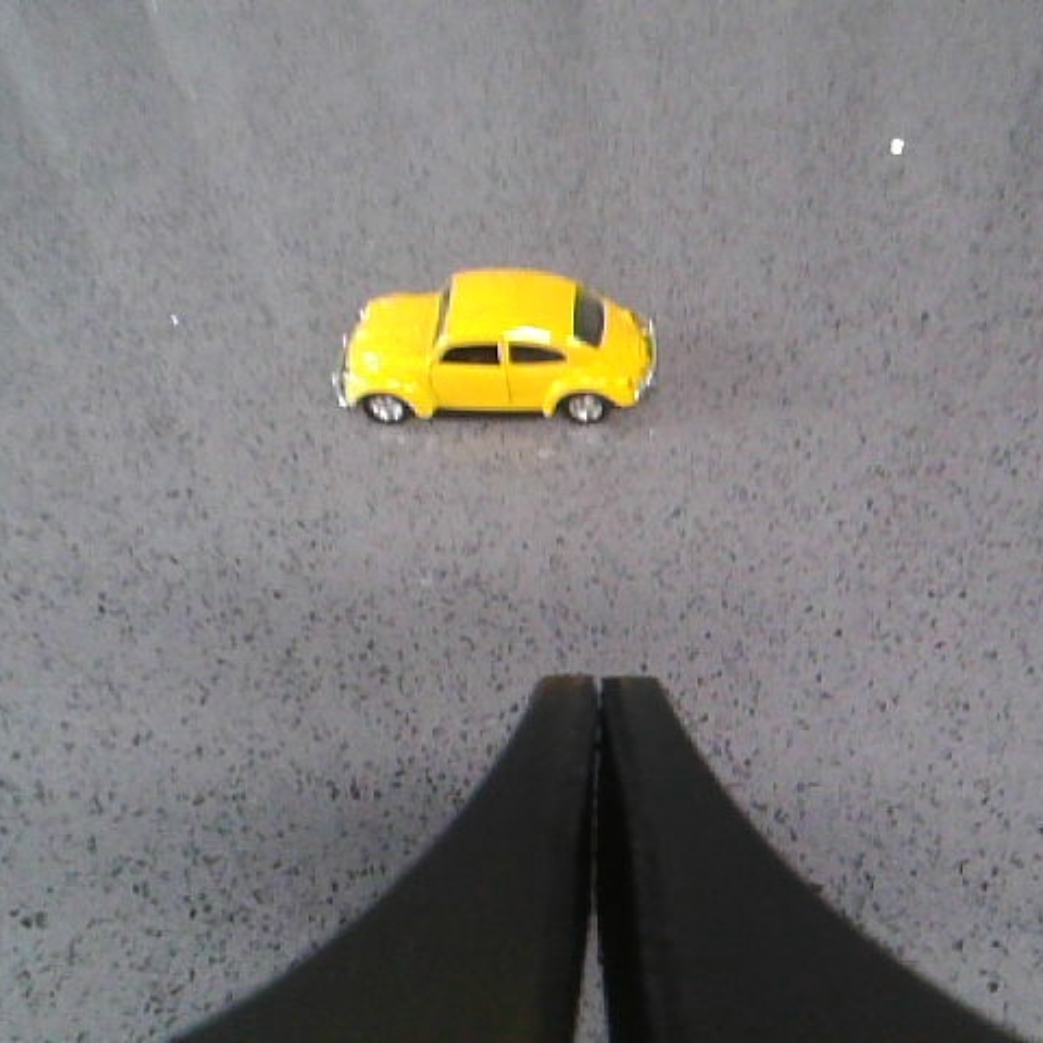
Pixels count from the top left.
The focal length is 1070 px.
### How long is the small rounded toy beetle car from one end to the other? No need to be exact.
~11 cm

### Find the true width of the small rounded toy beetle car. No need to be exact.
~5 cm

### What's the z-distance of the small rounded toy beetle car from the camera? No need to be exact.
~35 cm

